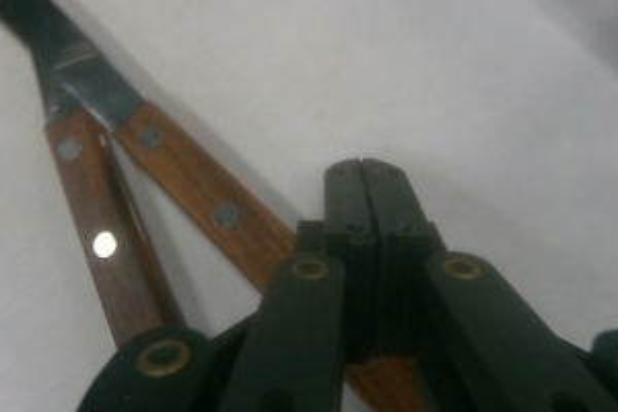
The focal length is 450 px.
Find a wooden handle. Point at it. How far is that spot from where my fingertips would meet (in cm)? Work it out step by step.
Where the fingertips would meet: at (356, 191), depth ≈ 11.2 cm
Wooden handle: at (134, 293), depth ≈ 8.8 cm
Forward = object depth - fingertip depth = 8.8 - 11.2 = -2.4 cm
Right of the fingertips ≈ -4.6 cm
Down from the fingertips ≈ 1.9 cm
Distance = sqrt(forward^2 + right^2 + down^2) = sqrt((-2.4)^2 + (-4.6)^2 + 1.9^2) = 5.5 cm
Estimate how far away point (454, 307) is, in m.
0.060
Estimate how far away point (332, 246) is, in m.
0.075
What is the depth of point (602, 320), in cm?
10.2
